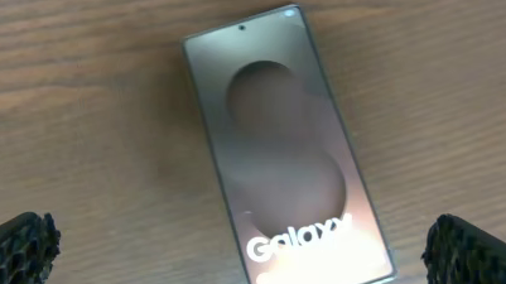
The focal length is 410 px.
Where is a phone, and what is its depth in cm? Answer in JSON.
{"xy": [309, 239], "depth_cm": 22.1}
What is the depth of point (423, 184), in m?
0.231
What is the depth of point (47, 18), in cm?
26.4
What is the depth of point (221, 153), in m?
0.233
